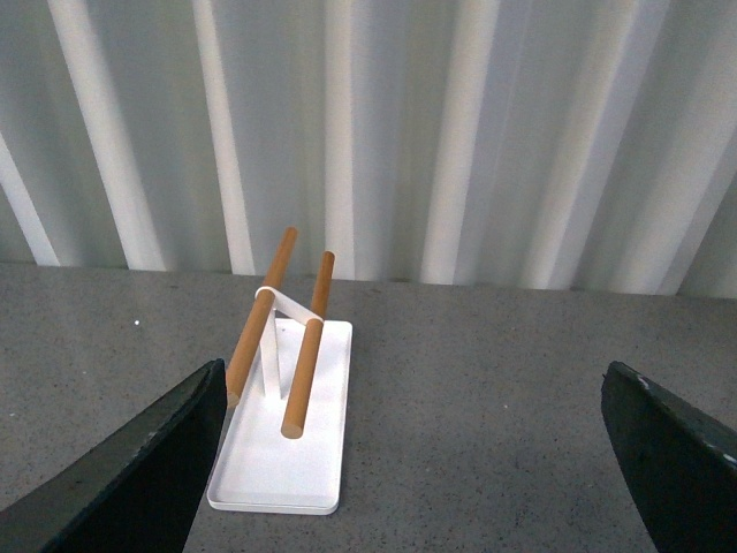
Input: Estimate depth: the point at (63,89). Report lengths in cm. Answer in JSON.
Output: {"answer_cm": 57.3}
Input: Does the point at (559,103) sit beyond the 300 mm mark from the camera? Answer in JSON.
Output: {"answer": true}
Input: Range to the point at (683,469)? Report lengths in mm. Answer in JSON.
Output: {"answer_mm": 77}
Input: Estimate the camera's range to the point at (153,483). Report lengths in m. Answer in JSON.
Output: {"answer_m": 0.072}
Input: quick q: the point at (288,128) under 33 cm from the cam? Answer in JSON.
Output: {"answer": false}
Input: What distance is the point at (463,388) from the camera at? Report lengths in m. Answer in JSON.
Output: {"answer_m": 0.500}
